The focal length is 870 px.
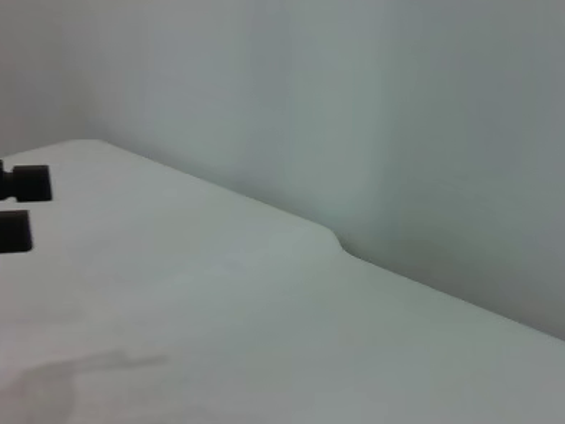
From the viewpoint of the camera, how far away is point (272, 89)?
0.741 m

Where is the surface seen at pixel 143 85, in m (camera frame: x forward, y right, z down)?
(0.902, -0.140, -0.128)

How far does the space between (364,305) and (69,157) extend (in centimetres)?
46.5

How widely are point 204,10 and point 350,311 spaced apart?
0.334 m

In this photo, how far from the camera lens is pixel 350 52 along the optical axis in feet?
2.147

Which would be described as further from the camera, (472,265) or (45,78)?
(45,78)

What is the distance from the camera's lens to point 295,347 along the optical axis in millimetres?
548

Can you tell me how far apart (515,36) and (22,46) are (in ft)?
2.365

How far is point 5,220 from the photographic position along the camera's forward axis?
41.4 centimetres

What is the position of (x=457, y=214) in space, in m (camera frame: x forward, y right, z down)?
(0.614, 0.125, 0.002)

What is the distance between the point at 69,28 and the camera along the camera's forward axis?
3.227ft

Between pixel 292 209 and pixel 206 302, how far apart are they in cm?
17.6

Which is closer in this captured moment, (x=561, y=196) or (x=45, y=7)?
(x=561, y=196)

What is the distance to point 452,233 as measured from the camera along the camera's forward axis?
2.045ft

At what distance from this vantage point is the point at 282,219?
74.4cm

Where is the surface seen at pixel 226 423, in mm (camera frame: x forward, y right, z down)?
(480, -31, 116)

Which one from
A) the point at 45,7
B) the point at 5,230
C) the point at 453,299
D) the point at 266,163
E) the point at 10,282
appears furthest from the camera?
the point at 45,7

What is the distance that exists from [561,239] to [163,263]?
11.82 inches

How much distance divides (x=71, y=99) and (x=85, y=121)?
0.033m

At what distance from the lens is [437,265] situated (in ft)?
2.111

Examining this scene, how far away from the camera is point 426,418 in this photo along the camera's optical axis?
46.8 cm

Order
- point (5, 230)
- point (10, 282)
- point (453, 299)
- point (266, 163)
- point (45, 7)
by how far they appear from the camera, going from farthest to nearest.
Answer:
1. point (45, 7)
2. point (266, 163)
3. point (10, 282)
4. point (453, 299)
5. point (5, 230)
